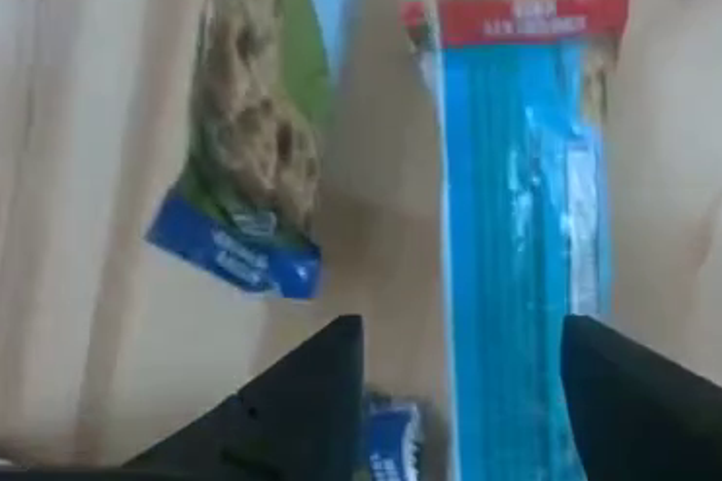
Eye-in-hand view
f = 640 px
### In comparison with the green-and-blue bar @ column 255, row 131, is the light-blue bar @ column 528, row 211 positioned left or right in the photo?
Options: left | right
right

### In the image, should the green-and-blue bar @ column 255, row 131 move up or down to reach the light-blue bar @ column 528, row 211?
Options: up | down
down

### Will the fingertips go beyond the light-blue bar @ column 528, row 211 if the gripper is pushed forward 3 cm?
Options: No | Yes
Yes

